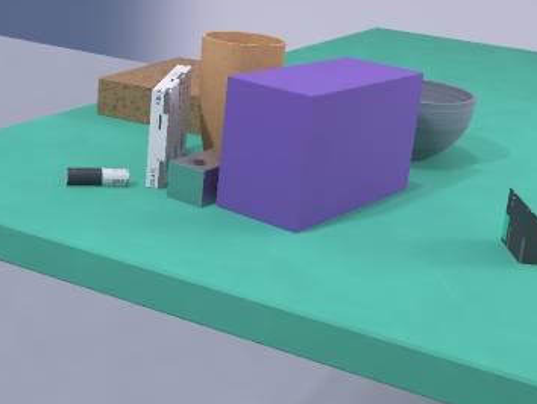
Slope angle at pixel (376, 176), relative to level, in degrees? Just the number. 90
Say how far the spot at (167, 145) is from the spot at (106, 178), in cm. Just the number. 5.6
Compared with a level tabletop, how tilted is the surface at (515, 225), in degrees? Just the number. 90
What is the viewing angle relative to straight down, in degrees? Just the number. 72
